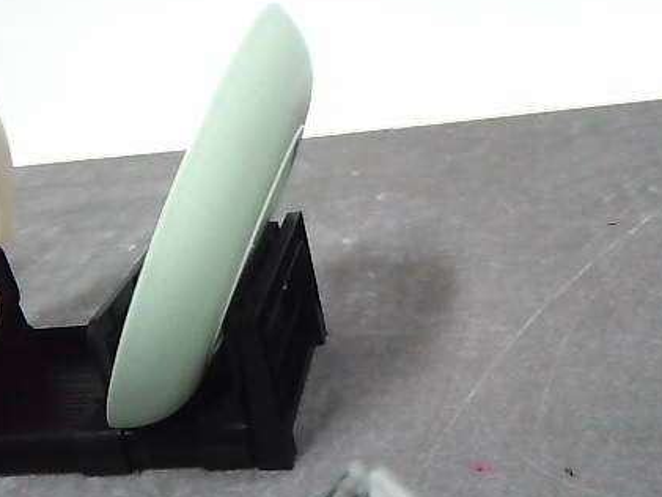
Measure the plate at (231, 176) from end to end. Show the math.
Actual size ≈ 17.4 cm
Endpoints: (125, 427), (295, 26)
Size in pixels = √((295 − 125)² + (427 − 26)²) = 436 px
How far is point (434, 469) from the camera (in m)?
0.31
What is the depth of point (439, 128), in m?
0.71
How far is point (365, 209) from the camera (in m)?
0.57
